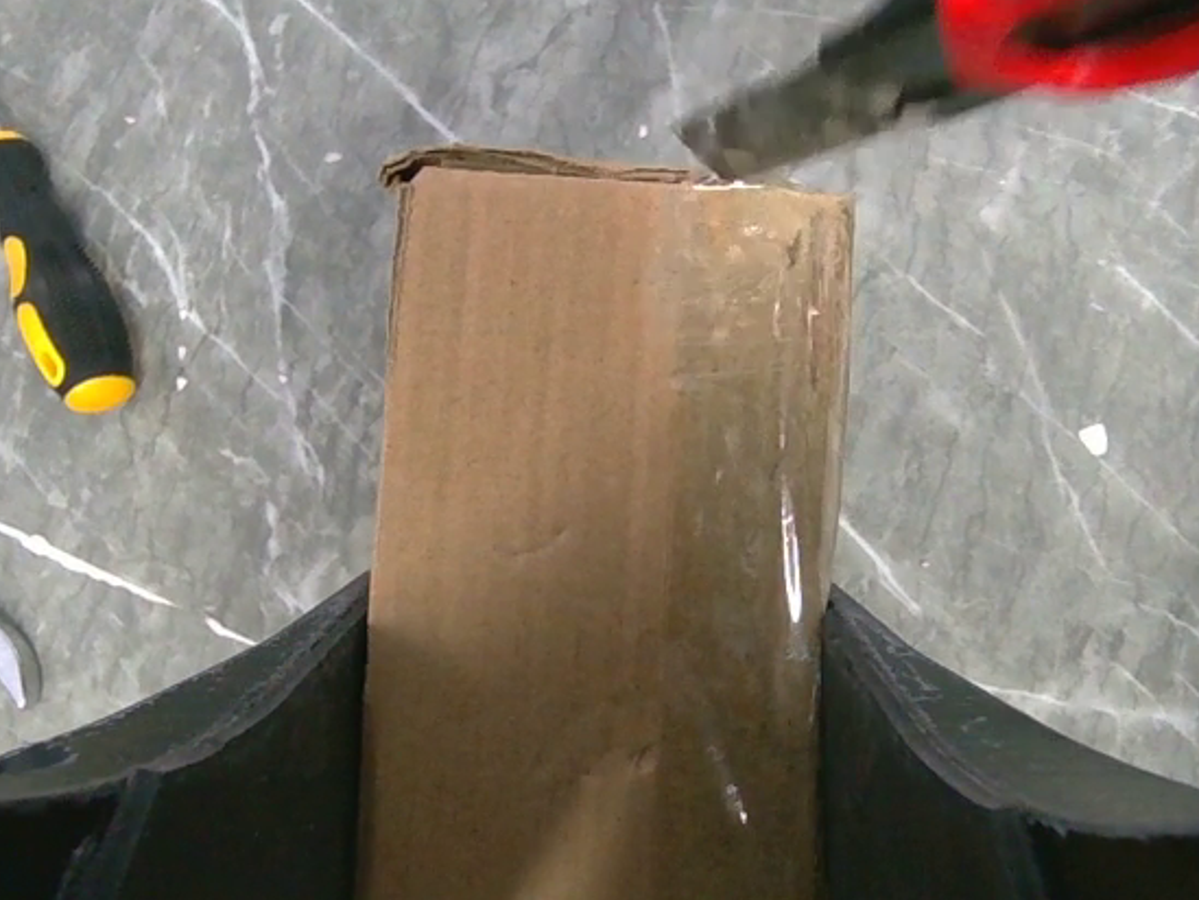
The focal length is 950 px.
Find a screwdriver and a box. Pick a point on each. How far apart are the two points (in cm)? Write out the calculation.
Screwdriver: at (64, 302), depth ≈ 29.6 cm
Box: at (623, 306), depth ≈ 12.3 cm
Offset across the image ≈ 18.4 cm
Depth offset = 29.6 - 12.3 = 17.3 cm
Distance = √(offset across the image² + depth offset²) = √(18.4² + 17.3²) = 25.3 cm
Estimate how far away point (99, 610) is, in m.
0.313
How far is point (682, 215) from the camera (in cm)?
12.4
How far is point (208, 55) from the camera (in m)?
0.332
